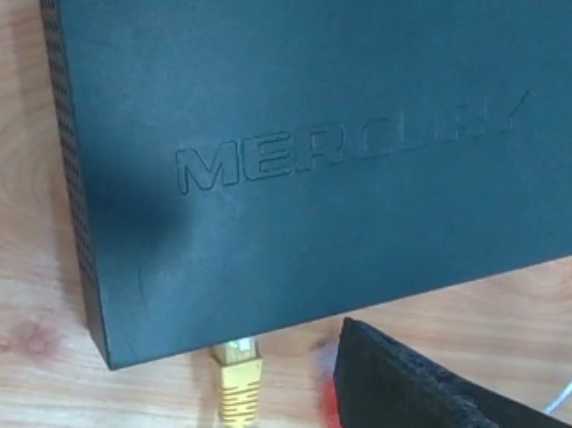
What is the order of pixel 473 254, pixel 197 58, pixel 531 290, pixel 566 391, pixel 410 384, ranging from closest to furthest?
pixel 410 384 < pixel 197 58 < pixel 473 254 < pixel 531 290 < pixel 566 391

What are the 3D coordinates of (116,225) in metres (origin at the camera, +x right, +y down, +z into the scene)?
(-0.042, 0.003, 0.179)

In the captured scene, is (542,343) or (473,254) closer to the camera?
(473,254)

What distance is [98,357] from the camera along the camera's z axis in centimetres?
21.5

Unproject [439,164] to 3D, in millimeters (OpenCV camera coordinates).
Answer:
(41, -13, 219)

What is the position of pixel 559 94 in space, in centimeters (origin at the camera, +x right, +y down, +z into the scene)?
(7.5, -3.3, 23.1)

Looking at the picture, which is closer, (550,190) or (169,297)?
(169,297)

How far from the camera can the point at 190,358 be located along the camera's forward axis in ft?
0.753

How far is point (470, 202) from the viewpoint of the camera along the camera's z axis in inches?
8.95

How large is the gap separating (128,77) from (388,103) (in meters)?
0.072

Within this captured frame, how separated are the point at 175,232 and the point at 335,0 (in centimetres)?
7.0

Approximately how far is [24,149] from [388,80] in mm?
97

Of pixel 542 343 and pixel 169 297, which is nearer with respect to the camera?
pixel 169 297

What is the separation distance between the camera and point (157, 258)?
0.612ft

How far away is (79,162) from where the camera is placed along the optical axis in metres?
0.172

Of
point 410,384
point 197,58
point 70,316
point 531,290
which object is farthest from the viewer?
point 531,290

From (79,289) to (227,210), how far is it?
0.051 meters

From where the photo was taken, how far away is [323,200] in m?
0.204

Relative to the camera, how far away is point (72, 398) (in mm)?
215

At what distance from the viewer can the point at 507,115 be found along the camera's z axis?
0.225 meters

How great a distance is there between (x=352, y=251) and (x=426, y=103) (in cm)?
4.4

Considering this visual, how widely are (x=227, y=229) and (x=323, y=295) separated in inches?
1.46

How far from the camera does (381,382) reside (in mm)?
128
